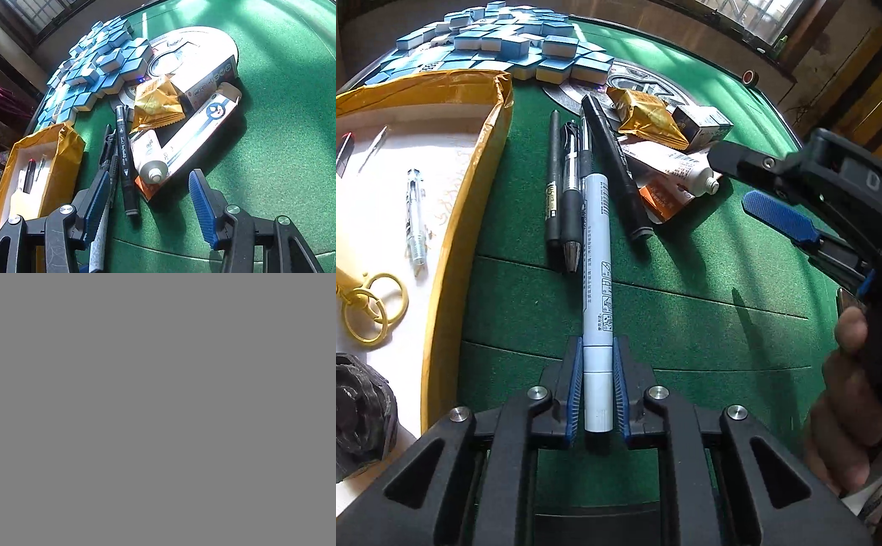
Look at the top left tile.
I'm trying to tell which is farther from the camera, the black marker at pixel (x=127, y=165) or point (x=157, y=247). The black marker at pixel (x=127, y=165), by depth.
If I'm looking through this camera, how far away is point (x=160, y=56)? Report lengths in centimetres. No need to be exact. It's about 30 cm away.
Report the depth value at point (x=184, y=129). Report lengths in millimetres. I'd say 181 mm.
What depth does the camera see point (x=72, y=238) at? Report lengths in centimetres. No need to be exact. The depth is 6 cm.
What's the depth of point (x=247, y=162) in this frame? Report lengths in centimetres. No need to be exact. Close to 16 cm.
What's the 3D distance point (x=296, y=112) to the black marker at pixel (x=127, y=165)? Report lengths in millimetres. Estimated: 187 mm.
